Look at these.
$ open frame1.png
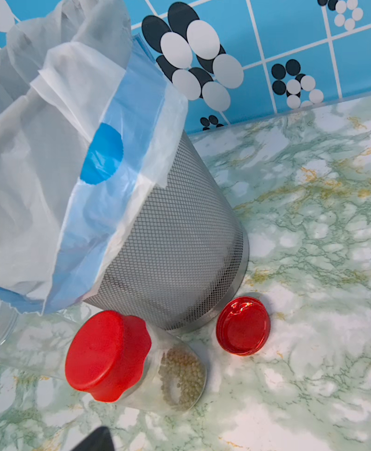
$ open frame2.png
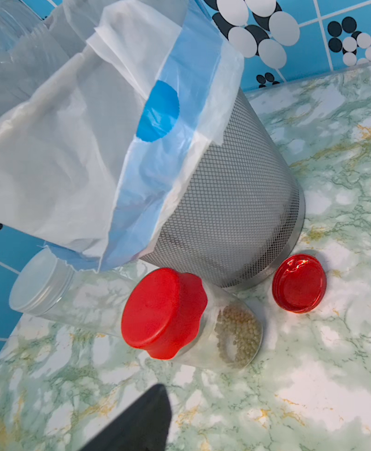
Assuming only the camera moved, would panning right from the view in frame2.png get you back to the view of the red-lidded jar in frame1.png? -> yes
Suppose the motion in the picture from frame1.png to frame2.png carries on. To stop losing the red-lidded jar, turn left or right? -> right
